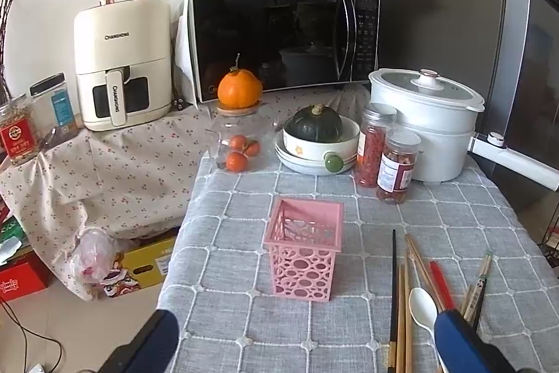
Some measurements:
To narrow the gap between the white spoon at pixel (421, 305) and the dark squash at pixel (317, 123) by nudging only the dark squash at pixel (317, 123), which side of the dark squash at pixel (317, 123) do you touch, right or left, in the camera's view?
=> left
To make the centring error on the white spoon at pixel (421, 305) worse, should the camera be rotated left or right?
=> left
Would the dark squash at pixel (317, 123) lead if the white spoon at pixel (421, 305) and the dark squash at pixel (317, 123) got reeled in toward the camera together?
=> no
Suppose both were swapped for identical balls at the same spots. Which ball would appear larger, the white spoon at pixel (421, 305) or the dark squash at pixel (317, 123)?
=> the white spoon
